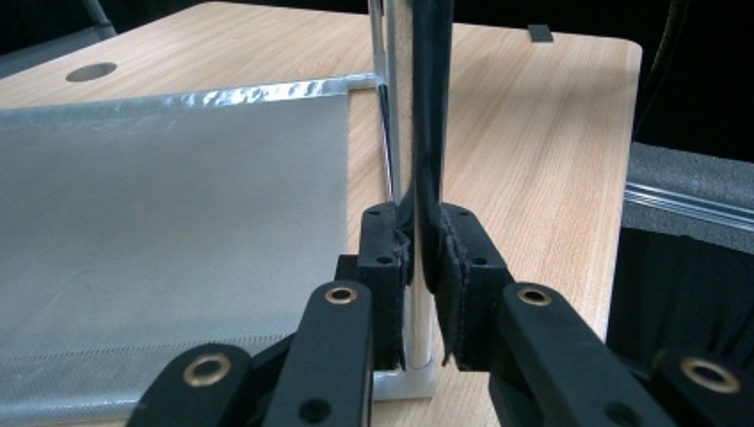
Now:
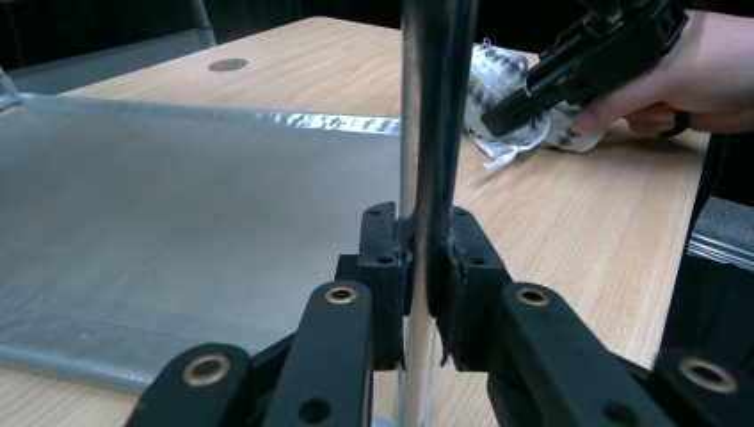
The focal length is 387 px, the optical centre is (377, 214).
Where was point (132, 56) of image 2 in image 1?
[20, 64]
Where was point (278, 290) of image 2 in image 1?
[110, 390]
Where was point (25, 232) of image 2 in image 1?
out of view
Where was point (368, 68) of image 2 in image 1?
[262, 58]
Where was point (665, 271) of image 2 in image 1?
[600, 281]
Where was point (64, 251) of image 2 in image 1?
out of view
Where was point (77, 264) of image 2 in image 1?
out of view
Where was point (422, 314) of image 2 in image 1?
moved
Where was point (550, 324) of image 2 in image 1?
on the gripper
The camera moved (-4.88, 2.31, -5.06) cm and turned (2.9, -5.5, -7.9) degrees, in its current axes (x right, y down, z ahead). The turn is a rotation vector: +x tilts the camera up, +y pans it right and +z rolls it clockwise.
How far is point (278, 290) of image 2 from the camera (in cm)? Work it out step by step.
Match in image 1: (110, 390)
Lens distortion: small
With the camera's turn undone = (110, 390) rotated by (-2.9, 5.5, 7.9) degrees = (135, 368)
Parallax in x = 135 - 278 = -143 px
Pixels from centre = 135 - 377 = -242 px
Depth = (focal length * move right - pixels from centre * move ahead) / parallax = (387 * (-4.88) - (-242) * (-5.06)) / (-143) = (-1888.56 - 1224.52) / (-143) = -3113.08 / (-143) = 21.8 cm
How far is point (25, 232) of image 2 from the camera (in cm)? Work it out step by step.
Match in image 1: out of view, so can't triangulate
Depth ~ 25.8 cm
